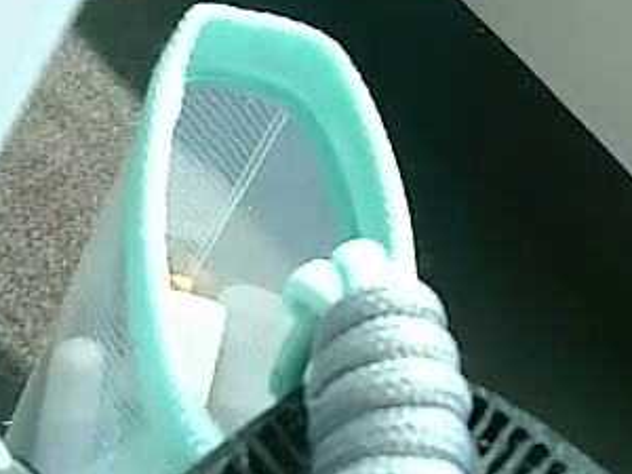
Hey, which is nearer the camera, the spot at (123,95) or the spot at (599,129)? the spot at (123,95)
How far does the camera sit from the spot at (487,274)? approximately 41.1 cm
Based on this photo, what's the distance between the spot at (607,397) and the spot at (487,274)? approximately 7.5 cm
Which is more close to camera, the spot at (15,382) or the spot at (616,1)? the spot at (15,382)
